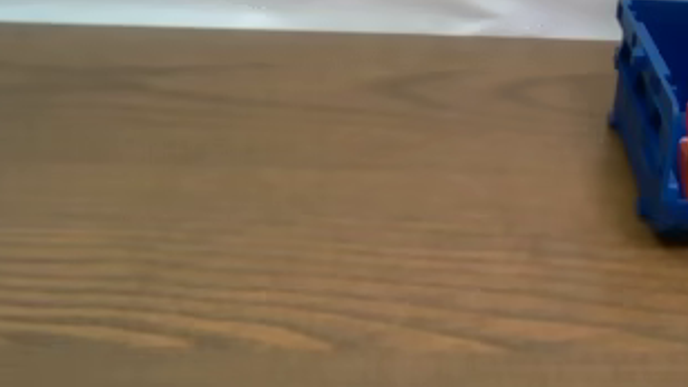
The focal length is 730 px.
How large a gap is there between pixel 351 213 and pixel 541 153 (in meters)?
0.129

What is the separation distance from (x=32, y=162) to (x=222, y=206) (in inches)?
4.95

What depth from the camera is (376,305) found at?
338 mm

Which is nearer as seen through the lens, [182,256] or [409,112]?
[182,256]

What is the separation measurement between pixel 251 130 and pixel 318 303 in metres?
0.167

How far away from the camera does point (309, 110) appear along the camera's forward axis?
49.6 cm

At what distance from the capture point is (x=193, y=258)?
14.68 inches

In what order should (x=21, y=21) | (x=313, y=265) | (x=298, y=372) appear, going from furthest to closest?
(x=21, y=21)
(x=313, y=265)
(x=298, y=372)

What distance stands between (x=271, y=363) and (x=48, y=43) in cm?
39.3

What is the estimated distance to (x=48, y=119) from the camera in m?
0.496

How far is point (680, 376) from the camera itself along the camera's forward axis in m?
0.288

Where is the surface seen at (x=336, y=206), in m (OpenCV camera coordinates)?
(-0.003, 0.007, 0.403)

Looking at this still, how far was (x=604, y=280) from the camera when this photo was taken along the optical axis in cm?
34.1

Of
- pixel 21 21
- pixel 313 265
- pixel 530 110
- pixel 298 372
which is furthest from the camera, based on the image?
pixel 21 21

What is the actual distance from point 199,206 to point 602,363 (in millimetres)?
227

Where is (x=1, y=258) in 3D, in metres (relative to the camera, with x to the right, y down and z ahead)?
(-0.163, 0.031, 0.382)

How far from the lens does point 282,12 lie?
597mm

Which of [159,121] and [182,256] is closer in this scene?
[182,256]

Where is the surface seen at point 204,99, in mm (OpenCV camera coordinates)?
(-92, -64, 513)

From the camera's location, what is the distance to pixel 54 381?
0.314m

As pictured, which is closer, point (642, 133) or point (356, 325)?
point (356, 325)

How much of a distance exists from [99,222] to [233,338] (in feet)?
0.390

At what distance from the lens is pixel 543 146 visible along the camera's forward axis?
446 mm
